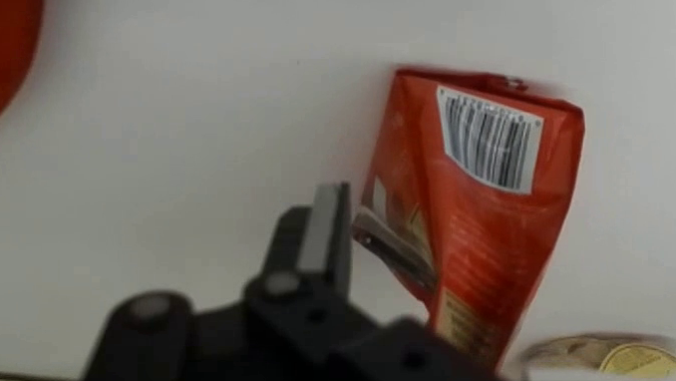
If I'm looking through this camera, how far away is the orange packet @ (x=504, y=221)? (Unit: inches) About 9.4 inches.
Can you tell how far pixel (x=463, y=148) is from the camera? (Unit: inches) About 9.4 inches.
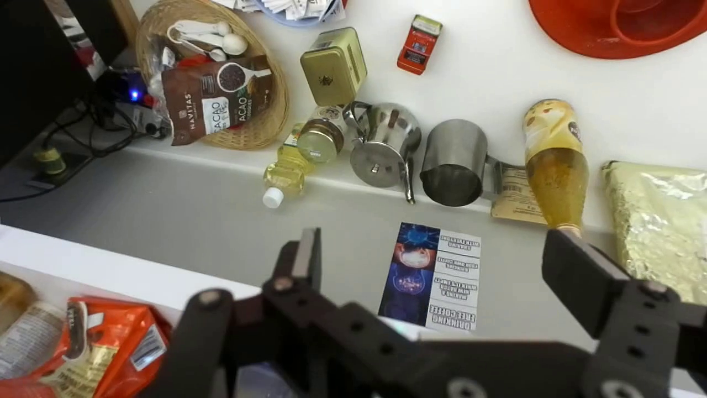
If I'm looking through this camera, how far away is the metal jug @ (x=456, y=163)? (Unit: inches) About 24.5 inches.
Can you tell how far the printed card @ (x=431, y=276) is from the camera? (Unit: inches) About 24.1 inches.
